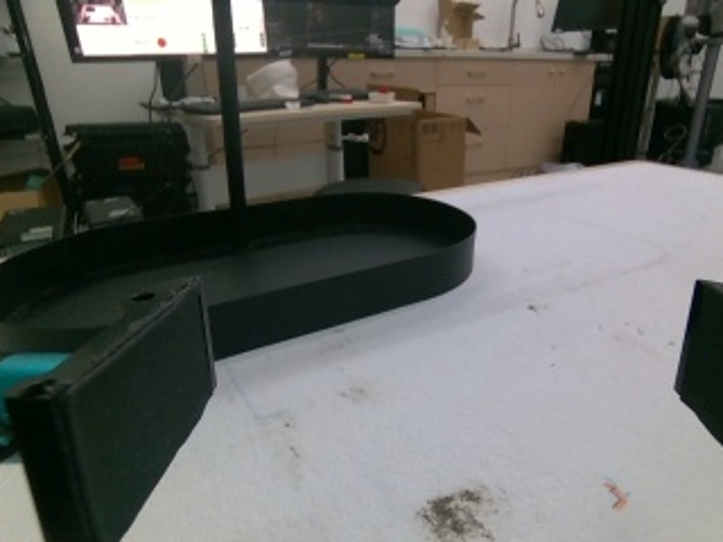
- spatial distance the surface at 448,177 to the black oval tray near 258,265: 235 centimeters
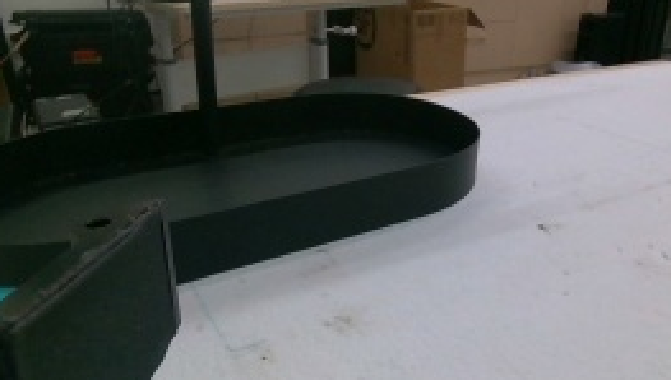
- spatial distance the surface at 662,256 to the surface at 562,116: 24 centimeters
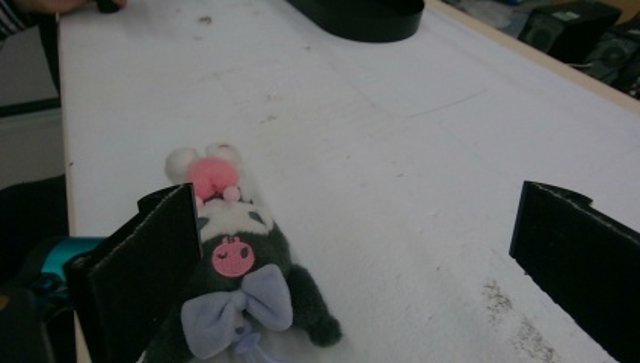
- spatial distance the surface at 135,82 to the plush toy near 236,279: 28 centimeters
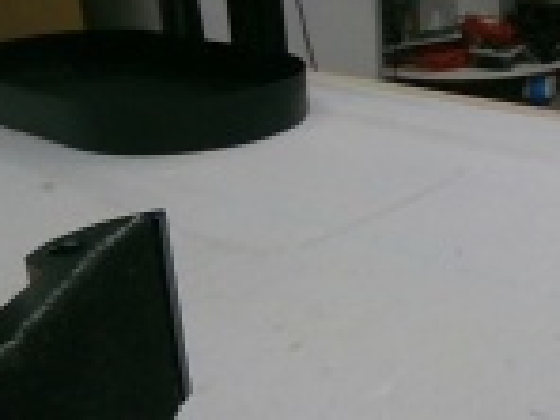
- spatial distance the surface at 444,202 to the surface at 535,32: 301 centimeters
